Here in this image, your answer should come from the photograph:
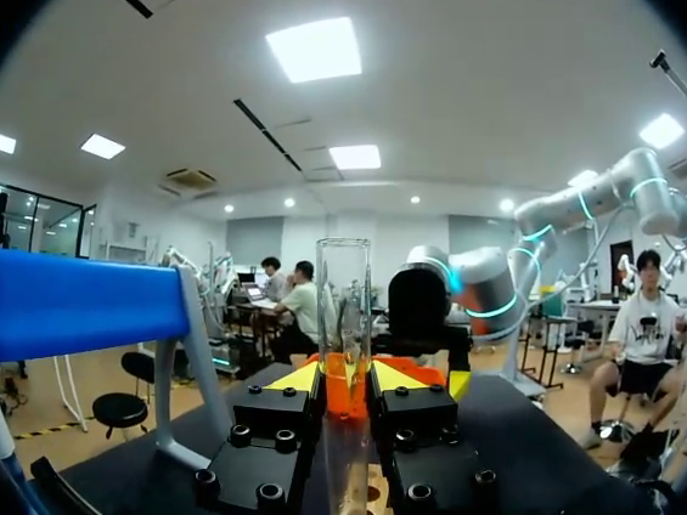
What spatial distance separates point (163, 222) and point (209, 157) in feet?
7.44

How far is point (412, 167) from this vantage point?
3.41 meters

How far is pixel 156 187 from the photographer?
3.67 metres

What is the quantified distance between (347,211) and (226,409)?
5397mm

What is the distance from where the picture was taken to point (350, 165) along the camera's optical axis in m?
3.39

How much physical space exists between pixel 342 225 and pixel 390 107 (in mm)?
3474

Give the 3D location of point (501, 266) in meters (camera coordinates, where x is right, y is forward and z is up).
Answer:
(0.260, 0.369, -0.013)

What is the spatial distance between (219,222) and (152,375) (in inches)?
229.01

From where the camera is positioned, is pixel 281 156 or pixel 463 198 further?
pixel 463 198

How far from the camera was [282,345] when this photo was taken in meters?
2.28

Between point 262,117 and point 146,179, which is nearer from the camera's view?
point 262,117

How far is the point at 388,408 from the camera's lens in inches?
2.52

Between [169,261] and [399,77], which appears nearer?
[399,77]

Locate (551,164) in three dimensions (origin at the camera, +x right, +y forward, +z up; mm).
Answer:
(2863, 2537, 1324)

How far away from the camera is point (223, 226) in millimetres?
6221

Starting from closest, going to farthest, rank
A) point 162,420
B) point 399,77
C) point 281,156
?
1. point 162,420
2. point 399,77
3. point 281,156

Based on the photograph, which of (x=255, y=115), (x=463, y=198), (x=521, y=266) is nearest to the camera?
(x=521, y=266)

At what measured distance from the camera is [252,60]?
1459 millimetres

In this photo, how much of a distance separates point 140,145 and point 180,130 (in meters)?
0.74

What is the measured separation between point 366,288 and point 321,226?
5.59 m

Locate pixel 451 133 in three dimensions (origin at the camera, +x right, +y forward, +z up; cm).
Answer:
(118.4, 243.1, 138.2)

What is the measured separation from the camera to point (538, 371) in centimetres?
222.5

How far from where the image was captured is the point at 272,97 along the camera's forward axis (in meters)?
1.98
